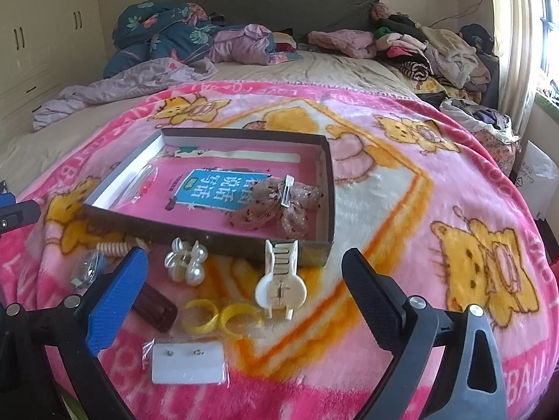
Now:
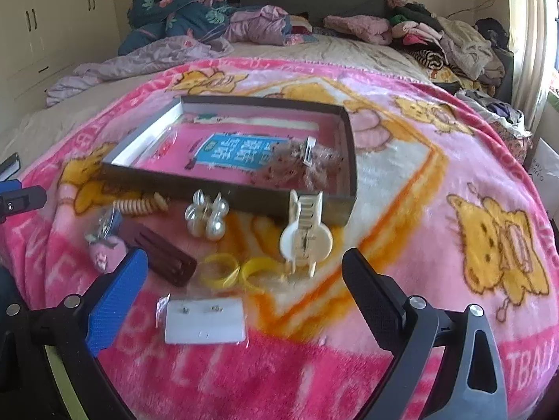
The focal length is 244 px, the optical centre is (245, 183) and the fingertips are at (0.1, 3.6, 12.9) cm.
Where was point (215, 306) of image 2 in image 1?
[197, 350]
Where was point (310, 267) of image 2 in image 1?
[287, 311]
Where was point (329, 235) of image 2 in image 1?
[303, 284]
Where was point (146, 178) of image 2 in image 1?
[127, 220]
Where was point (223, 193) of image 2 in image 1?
[201, 240]
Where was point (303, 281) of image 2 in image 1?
[281, 324]
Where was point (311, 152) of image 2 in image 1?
[289, 192]
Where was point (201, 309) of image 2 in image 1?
[184, 352]
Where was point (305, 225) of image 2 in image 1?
[282, 272]
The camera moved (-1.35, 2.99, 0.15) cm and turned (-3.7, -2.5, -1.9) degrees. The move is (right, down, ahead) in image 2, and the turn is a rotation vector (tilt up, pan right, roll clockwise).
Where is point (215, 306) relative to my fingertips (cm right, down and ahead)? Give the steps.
In image 1: (197, 350)
Lens distortion: too large to triangulate
Estimated depth ≈ 17.8 cm
Right of the camera ≈ -2.4 cm
Down from the camera ≈ 9.9 cm
From the fingertips = (right, down, depth) - fingertips = (-2.4, 9.9, 17.8) - (0.1, 3.6, 12.9) = (-2.5, 6.3, 4.9) cm
If I closed now, would that point be between the fingertips? no
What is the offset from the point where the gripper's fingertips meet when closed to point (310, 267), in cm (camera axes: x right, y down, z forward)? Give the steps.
In image 1: (287, 311)
Lens distortion: too large to triangulate
Estimated depth ≈ 18.6 cm
Right of the camera ≈ 5.3 cm
Down from the camera ≈ 6.9 cm
From the fingertips = (right, down, depth) - fingertips = (5.3, 6.9, 18.6) - (0.1, 3.6, 12.9) = (5.2, 3.3, 5.7) cm
If I closed now, would that point be between the fingertips? no
